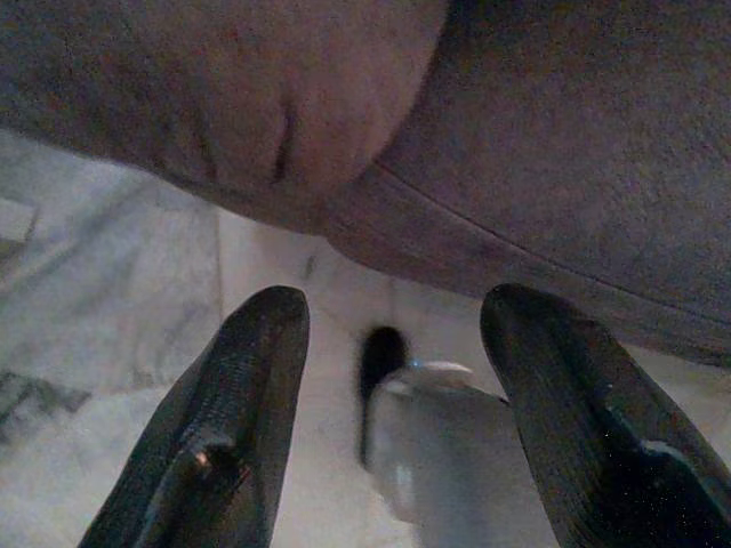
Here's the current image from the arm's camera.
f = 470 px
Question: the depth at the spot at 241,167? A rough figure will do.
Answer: 6 inches

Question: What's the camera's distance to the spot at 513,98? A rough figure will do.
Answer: 9 inches

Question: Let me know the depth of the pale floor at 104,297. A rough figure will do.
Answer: 26 inches

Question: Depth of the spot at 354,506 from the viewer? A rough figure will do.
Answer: 25 inches

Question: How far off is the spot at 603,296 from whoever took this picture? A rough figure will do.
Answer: 10 inches

